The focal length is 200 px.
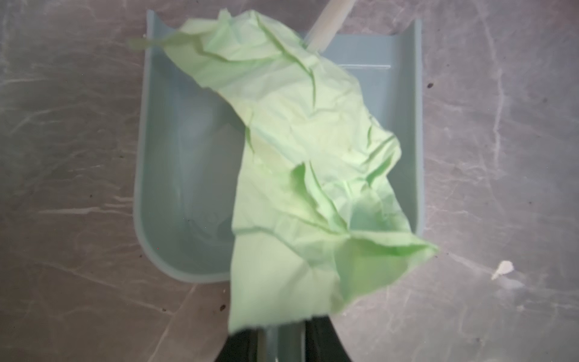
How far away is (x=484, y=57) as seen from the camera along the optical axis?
109 millimetres

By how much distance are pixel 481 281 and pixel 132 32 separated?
0.742ft

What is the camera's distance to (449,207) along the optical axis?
0.11m

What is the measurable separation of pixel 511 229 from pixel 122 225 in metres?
0.21

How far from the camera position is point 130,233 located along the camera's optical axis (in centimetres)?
10.9

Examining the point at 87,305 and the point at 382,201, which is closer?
the point at 382,201

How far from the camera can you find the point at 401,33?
10.8 cm

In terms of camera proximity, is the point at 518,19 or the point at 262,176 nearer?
the point at 262,176

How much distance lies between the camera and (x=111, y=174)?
108 millimetres

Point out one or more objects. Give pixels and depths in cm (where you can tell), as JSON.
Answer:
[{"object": "grey-blue dustpan", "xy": [188, 157]}, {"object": "pale green paper scrap", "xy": [297, 141], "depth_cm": 7.2}, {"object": "tiny white fleck", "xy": [502, 269], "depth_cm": 11.2}]

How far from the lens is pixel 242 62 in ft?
0.24

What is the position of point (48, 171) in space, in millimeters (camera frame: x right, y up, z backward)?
(-124, 3, -107)

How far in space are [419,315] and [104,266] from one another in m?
0.17

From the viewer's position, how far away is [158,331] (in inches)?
4.33

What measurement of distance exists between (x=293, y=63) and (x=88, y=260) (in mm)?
139

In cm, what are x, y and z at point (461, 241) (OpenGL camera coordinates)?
(9.8, -3.3, -11.1)

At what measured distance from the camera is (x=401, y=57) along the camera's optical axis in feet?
0.35
